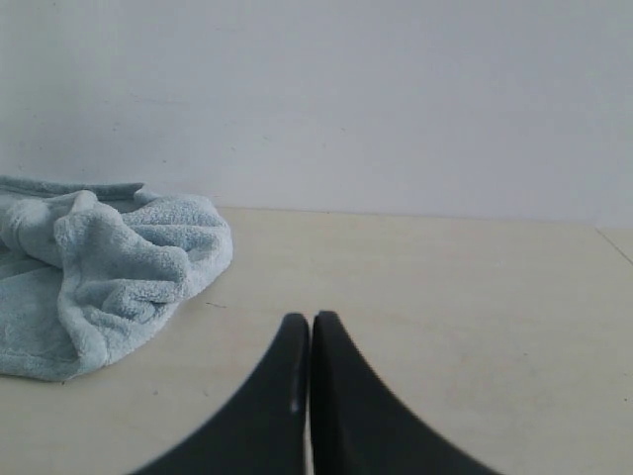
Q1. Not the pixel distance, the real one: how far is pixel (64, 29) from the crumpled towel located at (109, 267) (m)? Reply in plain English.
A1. distance from pixel (64, 29) to the crumpled towel located at (109, 267) is roughly 0.335 meters

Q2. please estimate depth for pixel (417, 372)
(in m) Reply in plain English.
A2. The camera is separated from pixel (417, 372) by 0.410 meters.

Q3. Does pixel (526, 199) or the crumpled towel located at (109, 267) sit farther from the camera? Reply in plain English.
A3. When pixel (526, 199) and the crumpled towel located at (109, 267) are compared by camera distance, the farther is pixel (526, 199).

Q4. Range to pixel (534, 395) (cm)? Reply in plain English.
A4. The estimated depth of pixel (534, 395) from the camera is 39.4 centimeters.

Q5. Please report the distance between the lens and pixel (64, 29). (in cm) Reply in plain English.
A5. Relative to the camera, pixel (64, 29) sits at a depth of 60.5 centimeters.

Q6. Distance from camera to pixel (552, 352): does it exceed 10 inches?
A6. yes

